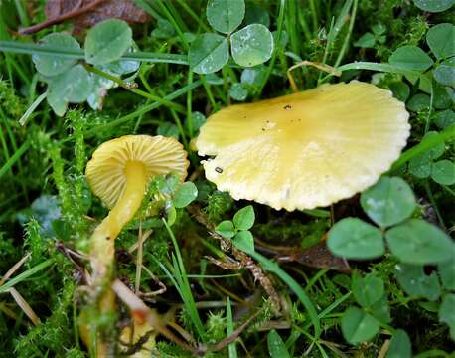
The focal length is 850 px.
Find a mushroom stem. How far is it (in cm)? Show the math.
Position in the image: (117, 219)
Edge pixels: (93, 280), (142, 164)
Span in the image = sqrt((142 - 93)^2 + (280 - 164)^2) = 126 px
Physical span: about 2.9 cm
Distance from the camera = focal length * physical span / span in the image = 850 * 2.9 / 126 = 19.6 cm
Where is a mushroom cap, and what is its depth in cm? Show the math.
Position in the image: (305, 144)
Edge pixels: (204, 162), (408, 126)
Span in the image = sqrt((408 - 204)^2 + (162 - 126)^2) = 207 px
Physical span: about 4.6 cm
Distance from the camera = focal length * physical span / span in the image = 850 * 4.6 / 207 = 18.9 cm
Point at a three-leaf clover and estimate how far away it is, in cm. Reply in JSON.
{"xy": [239, 229], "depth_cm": 19.3}
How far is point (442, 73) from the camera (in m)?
0.200
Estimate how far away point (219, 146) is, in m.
0.198
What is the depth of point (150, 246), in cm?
20.5
